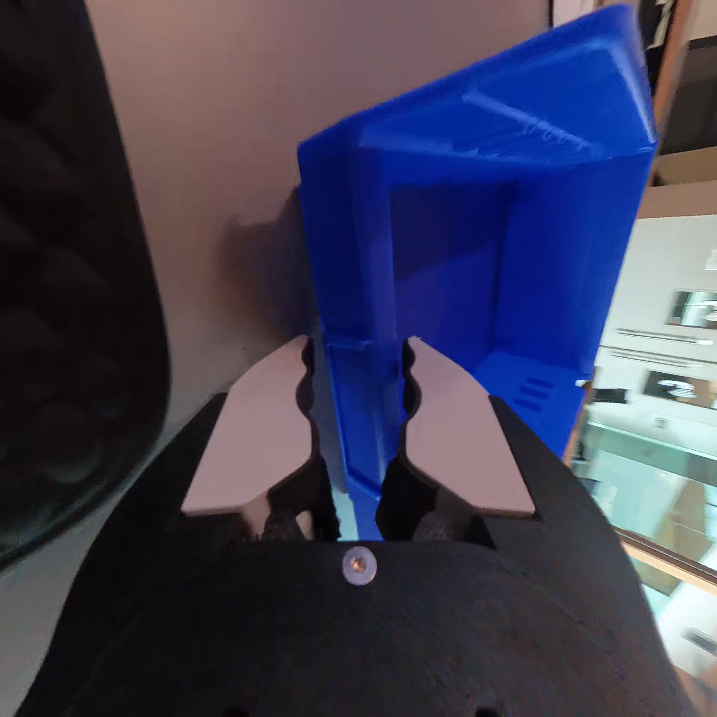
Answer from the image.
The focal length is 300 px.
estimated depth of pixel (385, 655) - 4.1 centimetres
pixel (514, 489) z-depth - 6.7 centimetres
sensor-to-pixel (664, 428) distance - 427.0 centimetres
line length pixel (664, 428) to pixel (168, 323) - 615.1 centimetres
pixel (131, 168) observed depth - 8.5 centimetres
